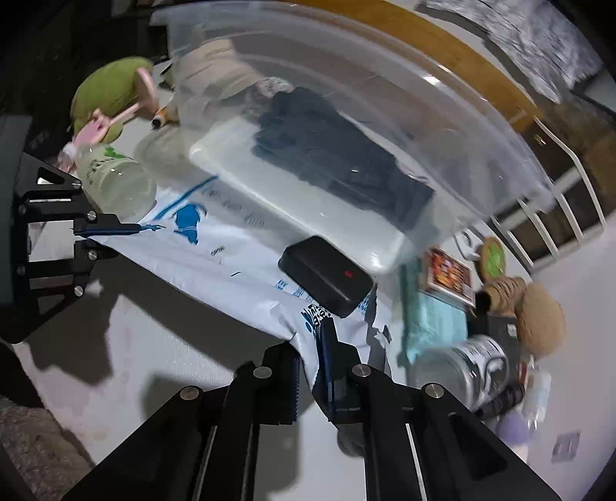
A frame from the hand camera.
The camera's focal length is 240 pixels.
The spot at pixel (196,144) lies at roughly 11.1 inches from the camera.
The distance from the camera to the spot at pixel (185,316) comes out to 7.8 inches.
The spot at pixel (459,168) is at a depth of 4.6 inches.
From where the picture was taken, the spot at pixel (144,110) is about 10.9 inches away.
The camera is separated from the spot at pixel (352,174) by 12.2 inches.
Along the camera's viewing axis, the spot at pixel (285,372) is 3.2 inches out.
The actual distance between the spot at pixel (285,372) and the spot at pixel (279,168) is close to 10.9 inches.
